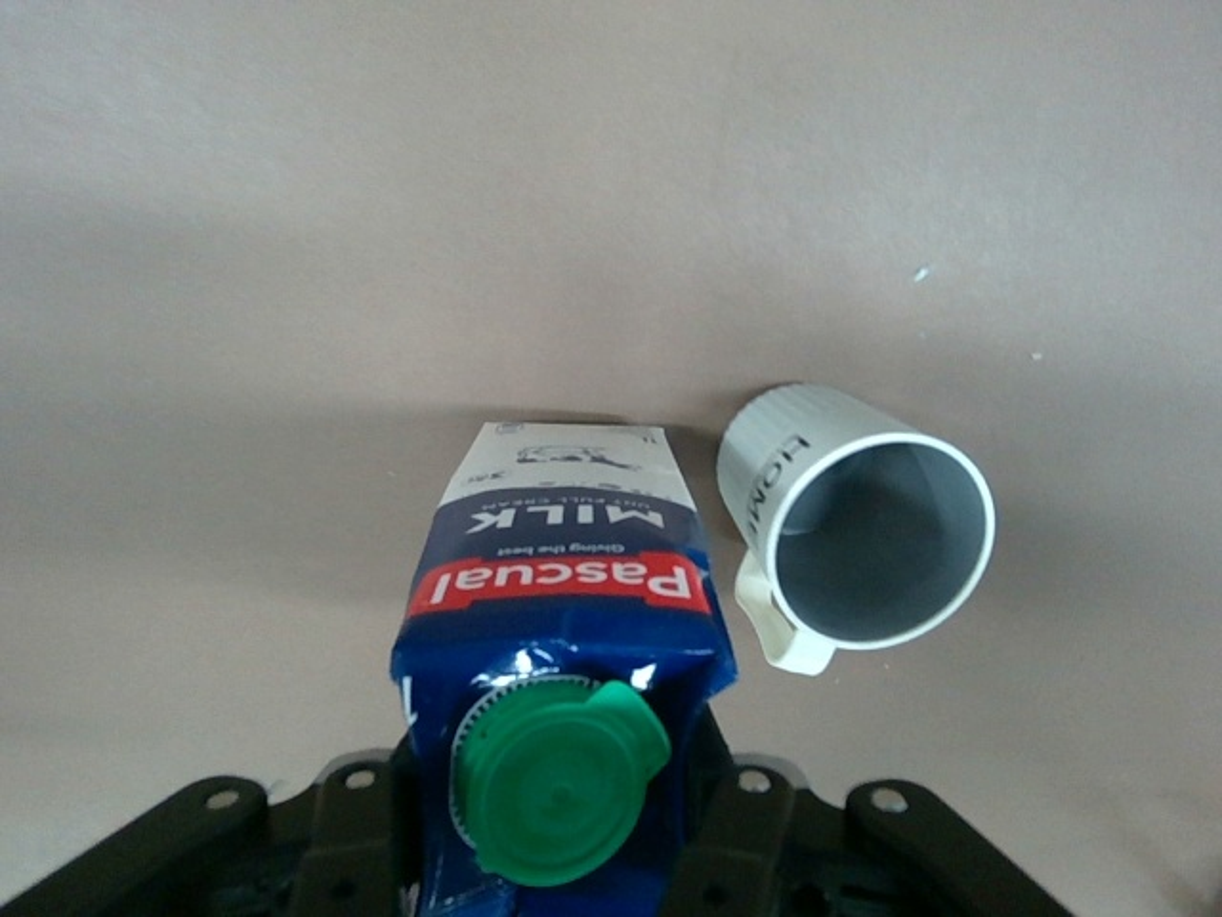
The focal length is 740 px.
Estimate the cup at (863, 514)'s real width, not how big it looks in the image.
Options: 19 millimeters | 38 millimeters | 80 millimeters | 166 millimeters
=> 80 millimeters
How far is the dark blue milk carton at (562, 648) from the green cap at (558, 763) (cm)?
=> 1.8 centimeters
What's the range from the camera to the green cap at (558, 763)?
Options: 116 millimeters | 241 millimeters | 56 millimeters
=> 116 millimeters
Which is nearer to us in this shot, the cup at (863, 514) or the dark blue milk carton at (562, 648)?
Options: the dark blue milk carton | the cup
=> the dark blue milk carton
